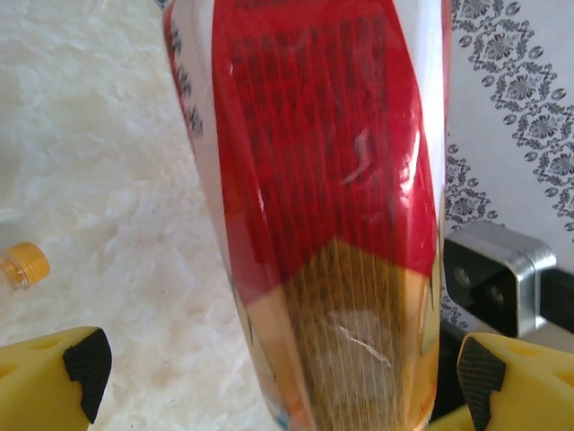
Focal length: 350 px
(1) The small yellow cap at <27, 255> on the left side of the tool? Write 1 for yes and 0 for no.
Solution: 1
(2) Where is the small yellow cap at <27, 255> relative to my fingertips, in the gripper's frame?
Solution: 6.9 inches left, 2.2 inches down and 5.2 inches forward
